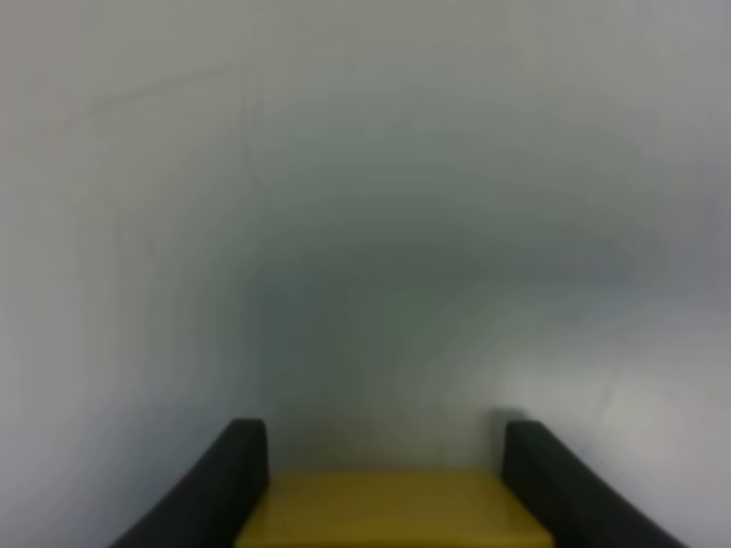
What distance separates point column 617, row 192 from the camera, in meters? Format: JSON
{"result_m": 0.133}

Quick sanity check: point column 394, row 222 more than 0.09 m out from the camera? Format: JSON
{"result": true}

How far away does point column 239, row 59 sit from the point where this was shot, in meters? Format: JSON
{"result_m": 0.140}

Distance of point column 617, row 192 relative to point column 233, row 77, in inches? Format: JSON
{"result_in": 3.1}

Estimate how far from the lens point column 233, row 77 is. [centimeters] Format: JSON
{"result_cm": 14.0}

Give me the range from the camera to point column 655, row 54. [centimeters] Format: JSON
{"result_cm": 13.4}

